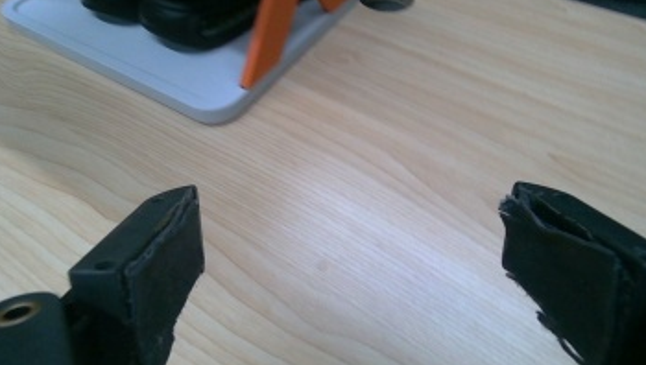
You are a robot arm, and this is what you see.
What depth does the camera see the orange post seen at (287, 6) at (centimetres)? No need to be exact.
26 cm
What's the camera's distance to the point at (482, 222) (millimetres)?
223 mm
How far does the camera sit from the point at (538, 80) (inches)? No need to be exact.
11 in
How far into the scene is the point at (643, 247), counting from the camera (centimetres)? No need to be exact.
7 cm
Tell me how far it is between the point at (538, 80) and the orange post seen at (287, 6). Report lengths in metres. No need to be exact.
0.19 m
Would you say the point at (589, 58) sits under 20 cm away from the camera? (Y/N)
N
